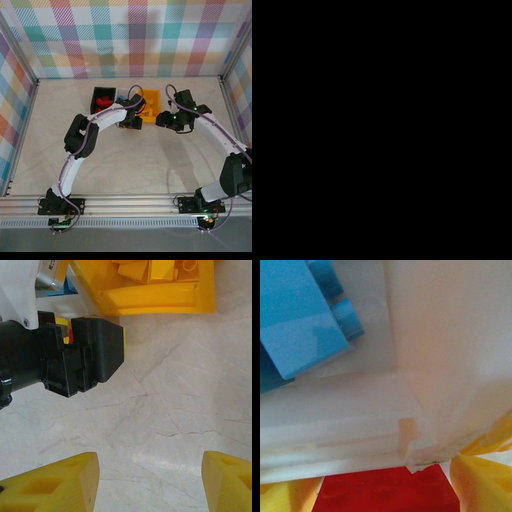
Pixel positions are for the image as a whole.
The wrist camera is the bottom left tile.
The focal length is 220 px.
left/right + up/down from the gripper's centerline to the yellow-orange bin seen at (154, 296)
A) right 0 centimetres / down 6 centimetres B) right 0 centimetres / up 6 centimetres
B
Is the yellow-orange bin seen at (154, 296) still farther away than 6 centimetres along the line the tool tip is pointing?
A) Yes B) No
A
